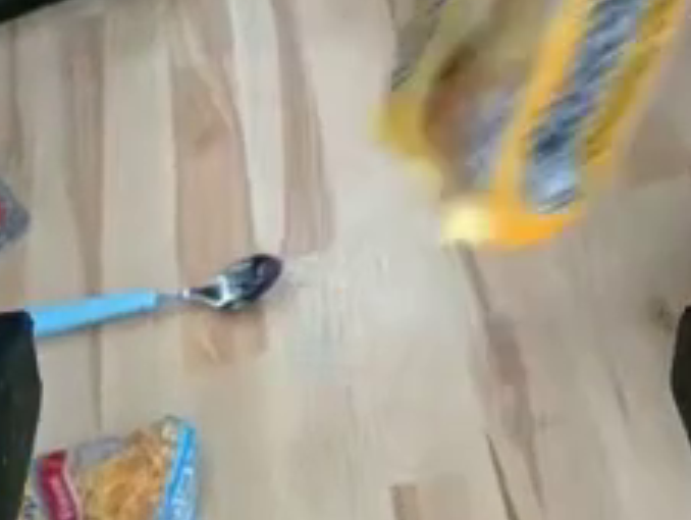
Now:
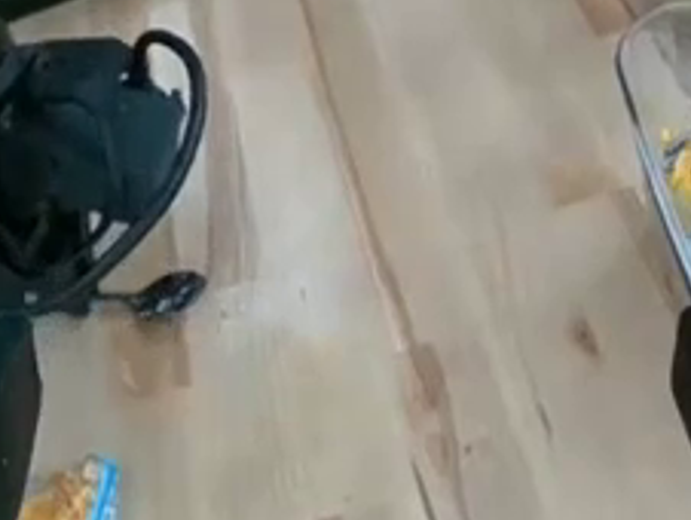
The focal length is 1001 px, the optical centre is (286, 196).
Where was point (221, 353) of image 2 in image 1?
[297, 320]
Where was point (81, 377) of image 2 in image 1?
[158, 342]
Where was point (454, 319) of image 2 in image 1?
[530, 294]
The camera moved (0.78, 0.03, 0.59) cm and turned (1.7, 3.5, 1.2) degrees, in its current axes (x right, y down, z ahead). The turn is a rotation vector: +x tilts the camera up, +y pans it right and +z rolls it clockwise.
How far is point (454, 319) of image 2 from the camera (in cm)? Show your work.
In image 1: (530, 294)
Lens distortion: small
Without the rotation = (530, 294) rotated by (-1.7, -3.5, -1.2) degrees = (469, 318)
Parallax in x = 469 - 454 = 15 px
Pixels from centre = 469 - 286 = 183 px
Depth = (focal length · move right - pixels from centre · move ahead) / parallax = (1001 · 0.78 - 183 · 0.59) / 15 = (780.78 - 107.97) / 15 = 672.81 / 15 = 44.9 cm
